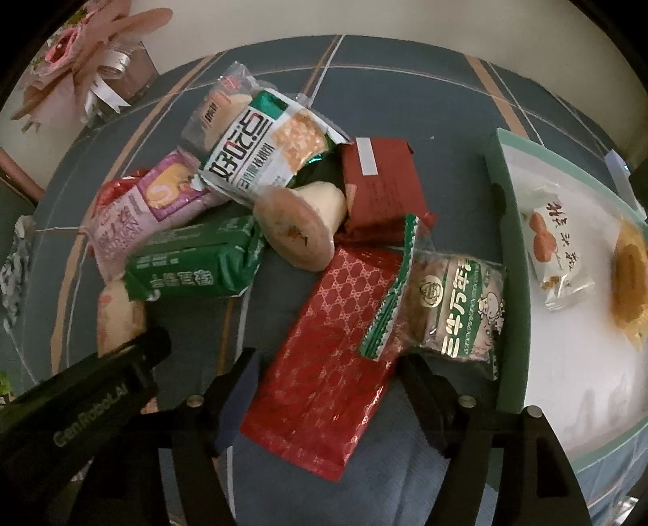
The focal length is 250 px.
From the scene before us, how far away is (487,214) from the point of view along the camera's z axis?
11.1cm

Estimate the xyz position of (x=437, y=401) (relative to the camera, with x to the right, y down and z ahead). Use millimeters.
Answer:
(35, 38, 69)

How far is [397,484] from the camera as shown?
7.8cm

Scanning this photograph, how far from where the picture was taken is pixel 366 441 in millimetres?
88

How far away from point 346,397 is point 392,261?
0.058 meters

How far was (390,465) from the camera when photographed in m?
0.082

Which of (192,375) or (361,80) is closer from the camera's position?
(192,375)

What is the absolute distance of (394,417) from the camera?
0.299 ft

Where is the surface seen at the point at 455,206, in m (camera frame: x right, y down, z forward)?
(0.066, -0.041, 0.113)

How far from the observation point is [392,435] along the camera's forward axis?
0.088 meters

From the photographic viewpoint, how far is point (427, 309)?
0.293 feet

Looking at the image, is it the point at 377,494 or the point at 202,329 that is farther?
the point at 202,329

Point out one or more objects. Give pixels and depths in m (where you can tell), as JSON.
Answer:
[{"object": "small white packet", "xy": [558, 259]}, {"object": "green-striped biscuit packet", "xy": [457, 307], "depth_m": 0.089}, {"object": "red patterned packet", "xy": [336, 355], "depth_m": 0.092}, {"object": "white tray", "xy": [514, 227], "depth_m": 0.103}, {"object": "yellow pastry", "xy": [629, 283]}]

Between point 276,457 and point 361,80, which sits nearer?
point 276,457

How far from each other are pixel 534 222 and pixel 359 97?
147 mm

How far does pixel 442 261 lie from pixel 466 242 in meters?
0.028

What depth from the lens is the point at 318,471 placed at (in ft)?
0.262

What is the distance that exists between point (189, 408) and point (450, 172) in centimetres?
16.4
